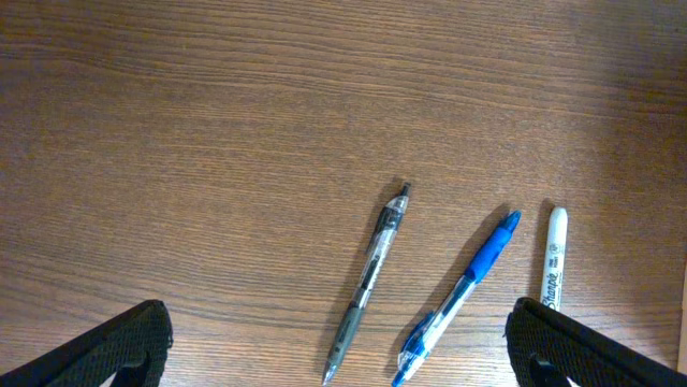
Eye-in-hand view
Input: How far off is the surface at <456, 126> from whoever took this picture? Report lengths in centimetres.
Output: 24.5
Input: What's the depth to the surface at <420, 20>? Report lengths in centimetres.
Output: 24.8
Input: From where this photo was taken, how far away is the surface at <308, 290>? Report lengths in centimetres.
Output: 23.7
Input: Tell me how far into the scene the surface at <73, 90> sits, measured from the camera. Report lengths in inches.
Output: 9.4
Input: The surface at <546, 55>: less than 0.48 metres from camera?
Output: yes
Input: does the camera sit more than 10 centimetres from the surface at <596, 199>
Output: yes
